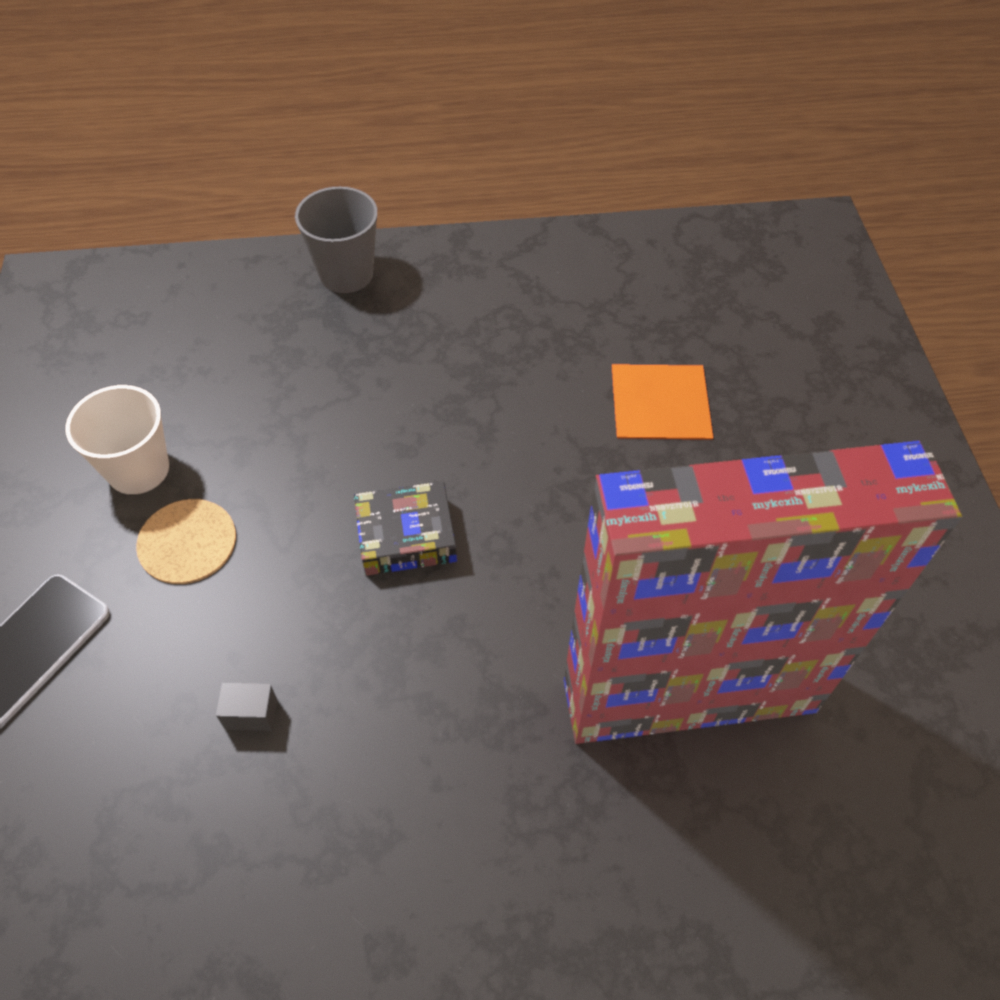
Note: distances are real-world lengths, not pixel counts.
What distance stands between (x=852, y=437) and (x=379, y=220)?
1.39 meters

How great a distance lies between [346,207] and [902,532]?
0.72 meters

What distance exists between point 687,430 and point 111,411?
0.56 metres

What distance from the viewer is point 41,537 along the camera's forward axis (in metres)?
0.90

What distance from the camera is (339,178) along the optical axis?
7.135 ft

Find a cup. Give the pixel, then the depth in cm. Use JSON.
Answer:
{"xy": [339, 221], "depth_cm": 107.9}

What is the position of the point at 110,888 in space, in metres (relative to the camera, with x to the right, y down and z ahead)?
(-0.292, 0.292, 0.732)

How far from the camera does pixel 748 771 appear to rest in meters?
0.79

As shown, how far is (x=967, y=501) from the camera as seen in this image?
0.93 m

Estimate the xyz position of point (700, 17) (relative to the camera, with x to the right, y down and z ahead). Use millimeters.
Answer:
(524, -1261, 2549)

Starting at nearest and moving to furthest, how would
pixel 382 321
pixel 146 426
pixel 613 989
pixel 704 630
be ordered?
1. pixel 704 630
2. pixel 613 989
3. pixel 146 426
4. pixel 382 321

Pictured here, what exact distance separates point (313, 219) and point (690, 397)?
44.9cm

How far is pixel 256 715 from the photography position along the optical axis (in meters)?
0.78

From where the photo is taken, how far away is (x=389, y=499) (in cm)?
89.4

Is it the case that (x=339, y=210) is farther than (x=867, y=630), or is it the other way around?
(x=339, y=210)

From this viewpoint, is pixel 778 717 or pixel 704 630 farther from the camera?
pixel 778 717

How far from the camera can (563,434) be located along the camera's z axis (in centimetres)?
97.5

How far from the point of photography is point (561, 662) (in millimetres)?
838

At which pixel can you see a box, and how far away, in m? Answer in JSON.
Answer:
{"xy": [405, 528], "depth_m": 0.876}
